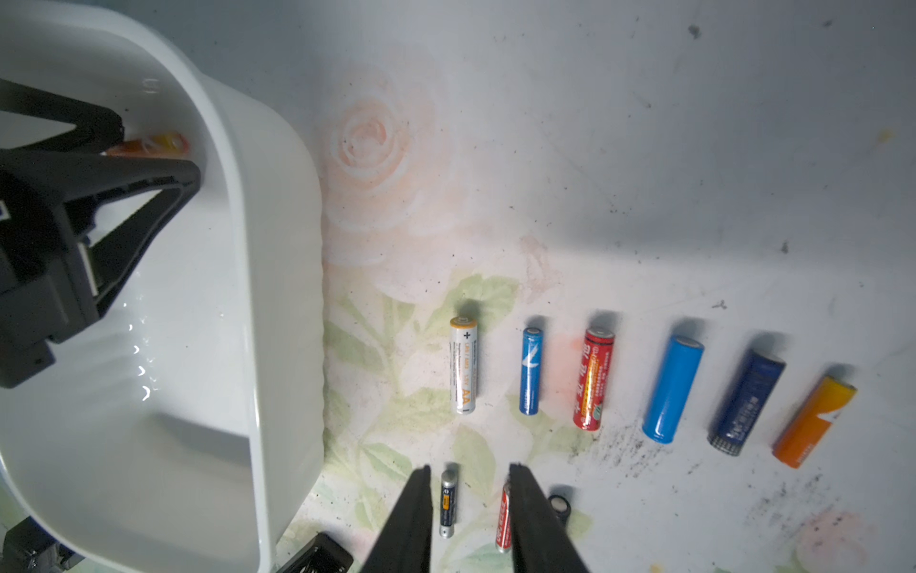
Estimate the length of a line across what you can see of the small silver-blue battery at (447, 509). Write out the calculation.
Real size ≈ 4.5 cm
Edges: (447, 538), (449, 469)
Size in the image = √((449 − 447)² + (538 − 469)²) = 69 px
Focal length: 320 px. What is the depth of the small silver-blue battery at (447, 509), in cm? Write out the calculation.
Depth = focal length × real size ÷ size in the image = 320 × 4.5 ÷ 69 = 20.9 cm
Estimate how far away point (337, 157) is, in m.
0.164
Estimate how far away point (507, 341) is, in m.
0.172
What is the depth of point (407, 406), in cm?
19.5
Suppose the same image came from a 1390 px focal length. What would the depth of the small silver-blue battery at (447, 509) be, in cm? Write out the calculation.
Depth = focal length × real size ÷ size in the image = 1390 × 4.5 ÷ 69 = 90.7 cm
